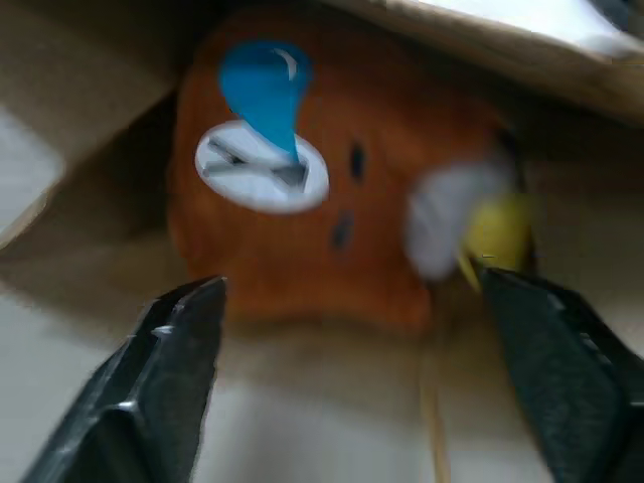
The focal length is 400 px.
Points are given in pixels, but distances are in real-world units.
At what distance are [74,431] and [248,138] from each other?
0.293 ft

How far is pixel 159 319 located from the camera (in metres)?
0.07

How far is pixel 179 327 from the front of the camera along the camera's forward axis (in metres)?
0.07

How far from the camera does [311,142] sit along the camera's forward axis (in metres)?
0.12

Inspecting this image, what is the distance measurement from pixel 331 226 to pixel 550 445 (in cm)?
8.0

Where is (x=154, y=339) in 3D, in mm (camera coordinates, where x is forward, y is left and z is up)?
(67, 27, -17)

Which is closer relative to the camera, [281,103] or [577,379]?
[577,379]

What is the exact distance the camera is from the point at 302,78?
0.12 meters

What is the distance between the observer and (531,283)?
3.25 inches

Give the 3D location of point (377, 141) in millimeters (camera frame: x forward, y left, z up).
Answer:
(123, -19, 31)

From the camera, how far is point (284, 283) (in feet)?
0.44

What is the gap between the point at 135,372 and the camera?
0.201 feet

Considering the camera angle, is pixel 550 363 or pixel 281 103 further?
pixel 281 103

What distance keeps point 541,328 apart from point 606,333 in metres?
0.01

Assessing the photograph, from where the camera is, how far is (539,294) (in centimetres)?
7.8

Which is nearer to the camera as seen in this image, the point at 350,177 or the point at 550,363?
the point at 550,363

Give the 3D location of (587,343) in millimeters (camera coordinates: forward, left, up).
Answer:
(66, -46, -17)

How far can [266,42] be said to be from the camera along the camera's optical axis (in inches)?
4.74

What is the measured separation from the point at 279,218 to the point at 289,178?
0.01m

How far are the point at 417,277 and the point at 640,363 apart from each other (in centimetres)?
8.0
